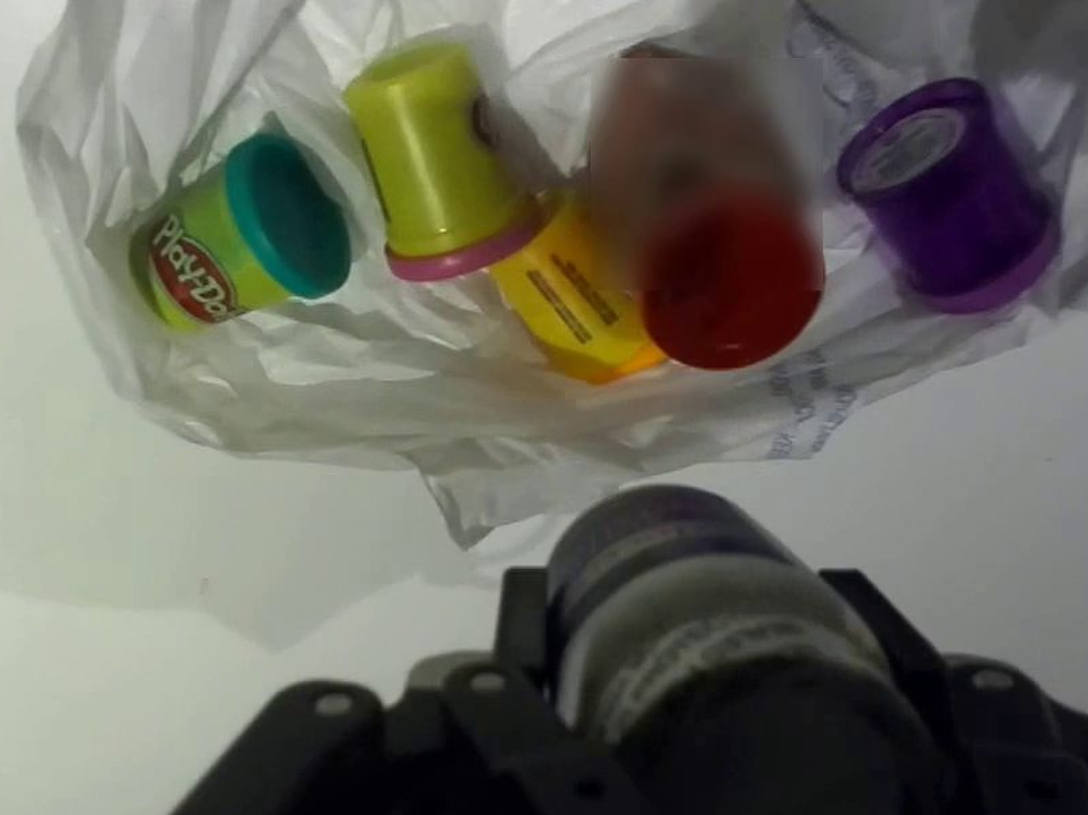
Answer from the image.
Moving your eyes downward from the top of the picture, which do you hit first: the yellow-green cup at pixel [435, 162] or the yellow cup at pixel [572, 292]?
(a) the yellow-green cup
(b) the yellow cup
(a)
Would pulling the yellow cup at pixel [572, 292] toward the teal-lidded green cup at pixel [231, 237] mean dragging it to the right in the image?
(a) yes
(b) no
(b)
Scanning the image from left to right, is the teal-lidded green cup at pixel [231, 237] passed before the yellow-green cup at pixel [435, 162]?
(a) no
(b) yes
(b)
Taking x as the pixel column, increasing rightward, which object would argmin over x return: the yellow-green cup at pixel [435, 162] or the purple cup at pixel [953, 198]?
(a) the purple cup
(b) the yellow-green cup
(b)
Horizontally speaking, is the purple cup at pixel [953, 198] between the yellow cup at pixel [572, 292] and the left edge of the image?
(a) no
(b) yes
(a)
